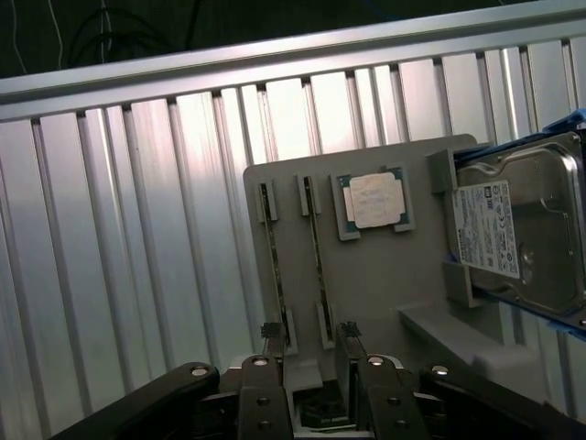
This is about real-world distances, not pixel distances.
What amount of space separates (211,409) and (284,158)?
9.75 inches

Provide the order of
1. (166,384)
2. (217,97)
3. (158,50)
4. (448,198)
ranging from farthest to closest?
(158,50), (217,97), (448,198), (166,384)

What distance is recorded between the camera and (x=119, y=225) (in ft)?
1.04

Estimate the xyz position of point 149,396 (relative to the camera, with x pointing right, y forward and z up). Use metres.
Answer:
(-0.035, 0.087, -0.042)

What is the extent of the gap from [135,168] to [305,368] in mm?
228

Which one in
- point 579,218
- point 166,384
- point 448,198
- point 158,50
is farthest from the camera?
point 158,50

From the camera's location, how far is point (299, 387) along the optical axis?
280mm

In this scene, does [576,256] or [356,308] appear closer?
[576,256]

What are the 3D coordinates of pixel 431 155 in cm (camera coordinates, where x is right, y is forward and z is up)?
(11.8, 30.3, 5.8)

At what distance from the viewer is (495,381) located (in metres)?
0.18

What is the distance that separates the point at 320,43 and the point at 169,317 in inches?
10.89

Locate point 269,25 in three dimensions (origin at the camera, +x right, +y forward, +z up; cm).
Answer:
(-7.1, 113.7, 63.2)

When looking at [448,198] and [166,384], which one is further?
[448,198]

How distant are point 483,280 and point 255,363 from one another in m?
0.22

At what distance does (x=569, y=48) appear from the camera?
0.33 metres

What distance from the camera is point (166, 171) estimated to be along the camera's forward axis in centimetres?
31.7

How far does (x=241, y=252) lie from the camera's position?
319 millimetres

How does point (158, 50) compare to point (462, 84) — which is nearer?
point (462, 84)

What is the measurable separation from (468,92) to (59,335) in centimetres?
42.5

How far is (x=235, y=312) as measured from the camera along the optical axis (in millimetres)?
319

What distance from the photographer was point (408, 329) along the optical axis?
1.033ft

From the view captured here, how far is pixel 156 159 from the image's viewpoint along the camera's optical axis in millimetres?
316

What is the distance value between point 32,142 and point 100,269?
0.13 m
